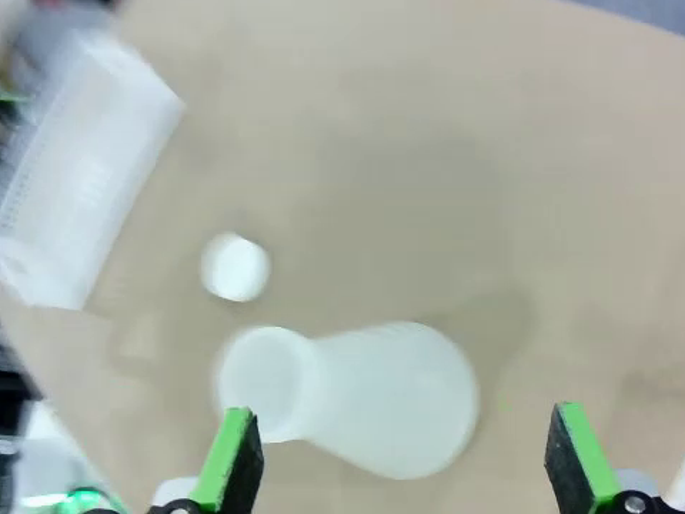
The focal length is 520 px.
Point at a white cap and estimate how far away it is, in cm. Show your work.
Position in the image: (236, 263)
Opposite edges: (224, 297), (244, 238)
Span in pixels = √((244 - 224)² + (297 - 238)²) = 62 px
Real span ≈ 5.3 cm
Distance = focal length · real span / span in pixels = 520 · 5.3 / 62 = 44.5 cm
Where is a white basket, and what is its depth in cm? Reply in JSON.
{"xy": [64, 182], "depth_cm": 59.9}
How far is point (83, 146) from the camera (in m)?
0.593
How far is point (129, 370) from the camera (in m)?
0.470
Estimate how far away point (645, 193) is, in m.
0.317
